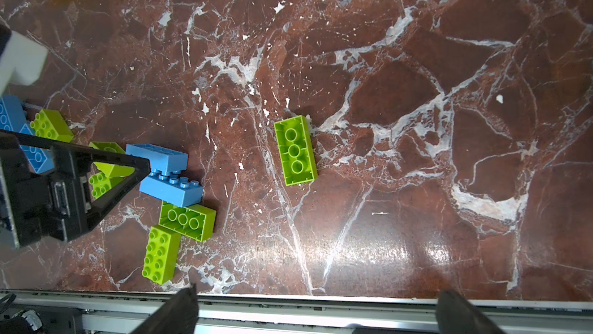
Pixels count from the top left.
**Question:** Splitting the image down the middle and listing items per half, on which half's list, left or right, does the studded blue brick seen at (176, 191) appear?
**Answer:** left

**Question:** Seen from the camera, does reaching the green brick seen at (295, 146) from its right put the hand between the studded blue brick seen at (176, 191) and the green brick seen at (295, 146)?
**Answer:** no

